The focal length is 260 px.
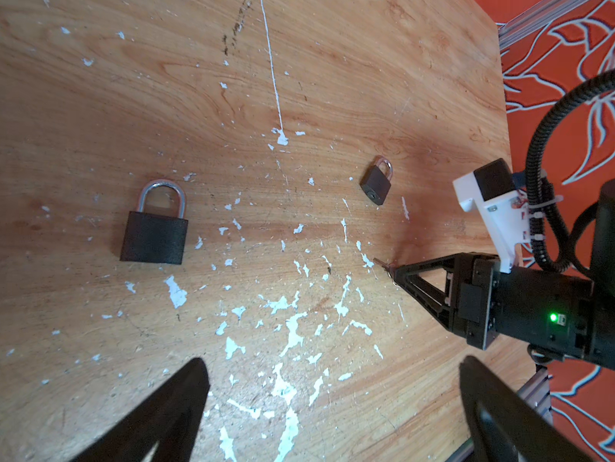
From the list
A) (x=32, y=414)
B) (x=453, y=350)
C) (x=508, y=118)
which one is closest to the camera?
(x=32, y=414)

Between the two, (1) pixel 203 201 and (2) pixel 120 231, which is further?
(1) pixel 203 201

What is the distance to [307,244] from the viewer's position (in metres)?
0.24

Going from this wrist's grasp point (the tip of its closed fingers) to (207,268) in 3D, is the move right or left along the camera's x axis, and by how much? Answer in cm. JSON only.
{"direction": "left", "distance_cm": 7.9}

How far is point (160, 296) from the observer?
180mm

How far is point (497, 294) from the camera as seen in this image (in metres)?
0.20

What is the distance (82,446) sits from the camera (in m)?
0.16

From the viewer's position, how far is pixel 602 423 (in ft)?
1.51

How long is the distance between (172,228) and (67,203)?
53mm

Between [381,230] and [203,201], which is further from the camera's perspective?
[381,230]

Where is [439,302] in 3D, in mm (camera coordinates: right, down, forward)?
(131, 65, 245)

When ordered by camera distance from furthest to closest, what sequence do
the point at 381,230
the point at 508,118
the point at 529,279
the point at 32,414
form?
the point at 508,118 > the point at 381,230 > the point at 529,279 > the point at 32,414

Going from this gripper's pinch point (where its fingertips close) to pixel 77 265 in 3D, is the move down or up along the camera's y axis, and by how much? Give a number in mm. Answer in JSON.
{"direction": "up", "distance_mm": 30}

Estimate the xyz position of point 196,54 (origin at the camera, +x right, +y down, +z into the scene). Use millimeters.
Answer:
(-83, -125, 201)

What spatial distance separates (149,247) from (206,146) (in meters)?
0.08

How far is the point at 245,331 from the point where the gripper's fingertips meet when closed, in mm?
125

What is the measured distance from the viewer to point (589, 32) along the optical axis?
46.0cm

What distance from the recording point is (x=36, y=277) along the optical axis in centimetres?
15.2

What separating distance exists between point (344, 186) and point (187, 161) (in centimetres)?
14.5

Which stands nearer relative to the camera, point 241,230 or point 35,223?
point 35,223

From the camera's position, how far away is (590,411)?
0.47 metres

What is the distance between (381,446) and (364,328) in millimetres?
113

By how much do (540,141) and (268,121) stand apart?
201 mm

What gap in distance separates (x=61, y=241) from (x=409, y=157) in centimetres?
33.4

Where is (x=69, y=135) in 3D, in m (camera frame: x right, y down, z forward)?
(-0.137, -0.052, 0.162)

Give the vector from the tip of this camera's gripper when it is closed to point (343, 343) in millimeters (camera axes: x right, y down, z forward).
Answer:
(28, 53, 156)

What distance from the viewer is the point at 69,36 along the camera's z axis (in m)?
0.17
